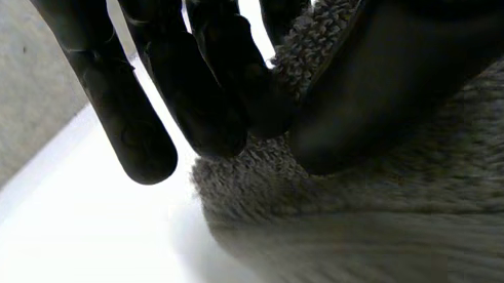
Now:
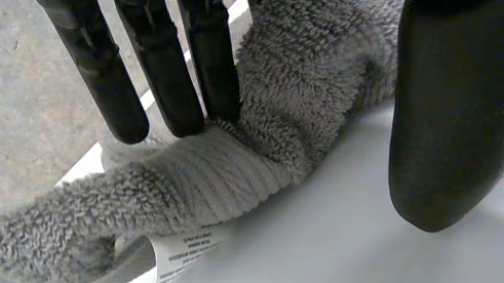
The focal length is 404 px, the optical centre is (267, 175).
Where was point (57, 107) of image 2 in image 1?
[8, 103]
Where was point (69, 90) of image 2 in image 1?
[20, 86]
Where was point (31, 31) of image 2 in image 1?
out of view
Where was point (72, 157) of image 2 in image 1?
[24, 155]
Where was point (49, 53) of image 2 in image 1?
out of view
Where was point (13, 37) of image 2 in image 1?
out of view
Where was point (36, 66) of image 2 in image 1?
out of view
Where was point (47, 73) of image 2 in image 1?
out of view
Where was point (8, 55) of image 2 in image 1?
out of view
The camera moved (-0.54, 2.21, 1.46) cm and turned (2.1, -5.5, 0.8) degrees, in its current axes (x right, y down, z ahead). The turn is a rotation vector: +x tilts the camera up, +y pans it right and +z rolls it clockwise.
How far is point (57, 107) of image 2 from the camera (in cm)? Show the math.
In image 1: (8, 103)
Lens distortion: small
Without the rotation = (8, 103) rotated by (-2.1, 5.5, -0.8) degrees = (60, 125)
Shift in y = 125 - 107 = 18 px
Pixels from centre = 125 - 175 = -50 px
Depth = (focal length * move down - pixels from centre * move ahead) / shift = (404 * 2.21 - (-50) * 1.46) / 18 = (892.84 - (-73)) / 18 = 965.84 / 18 = 53.7 cm
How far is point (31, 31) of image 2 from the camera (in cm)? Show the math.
In image 1: out of view, so can't triangulate
Depth by eye: about 50.2 cm
